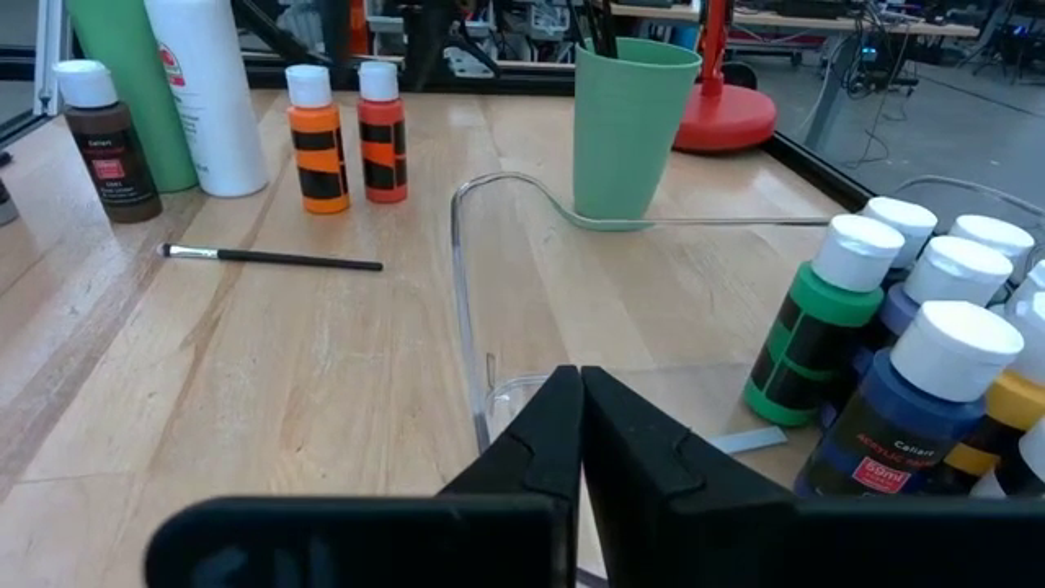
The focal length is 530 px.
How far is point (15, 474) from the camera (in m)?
0.209
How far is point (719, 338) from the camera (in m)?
0.310
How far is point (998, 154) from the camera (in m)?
3.102
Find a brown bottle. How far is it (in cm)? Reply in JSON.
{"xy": [100, 121], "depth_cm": 32.4}
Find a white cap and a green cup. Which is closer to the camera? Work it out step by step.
White cap: pixel (959, 343), depth ≈ 15.5 cm
Green cup: pixel (632, 87), depth ≈ 34.0 cm
Compare the depths: 15.5 < 34.0
Closer: white cap
